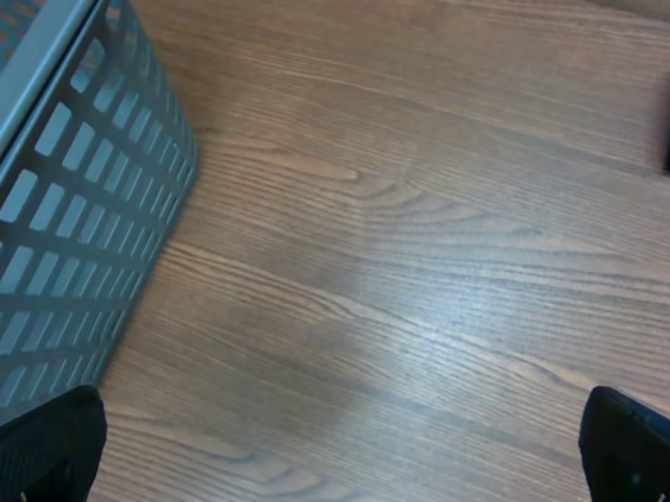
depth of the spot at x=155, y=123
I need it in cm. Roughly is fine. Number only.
31

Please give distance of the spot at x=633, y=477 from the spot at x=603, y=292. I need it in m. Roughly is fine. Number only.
0.41

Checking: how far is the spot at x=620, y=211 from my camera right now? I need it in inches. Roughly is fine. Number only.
17

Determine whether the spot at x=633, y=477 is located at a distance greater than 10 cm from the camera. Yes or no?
no

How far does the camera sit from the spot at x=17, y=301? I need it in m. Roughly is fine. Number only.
0.24

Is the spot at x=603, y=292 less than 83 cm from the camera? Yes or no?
yes

